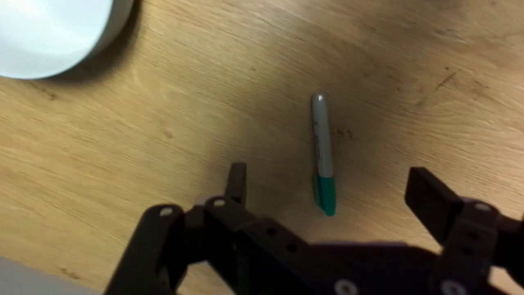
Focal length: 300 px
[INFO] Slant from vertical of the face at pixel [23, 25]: 64°
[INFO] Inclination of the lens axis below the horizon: 66°
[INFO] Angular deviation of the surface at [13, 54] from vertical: 12°
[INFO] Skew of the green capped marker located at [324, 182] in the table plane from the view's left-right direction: 84°
